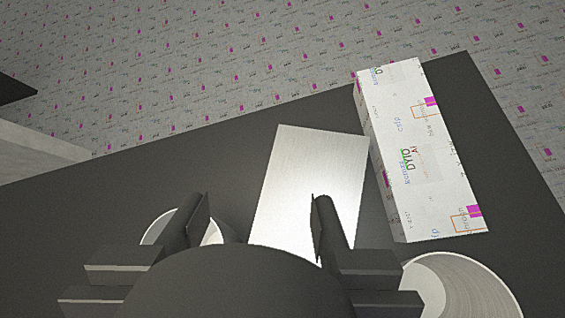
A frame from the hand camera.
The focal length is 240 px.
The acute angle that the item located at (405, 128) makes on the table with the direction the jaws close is 81°.
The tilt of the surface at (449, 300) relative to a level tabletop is 79°.
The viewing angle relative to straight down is 20°.
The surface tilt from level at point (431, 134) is 0°.
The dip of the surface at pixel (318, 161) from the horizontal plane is 0°.
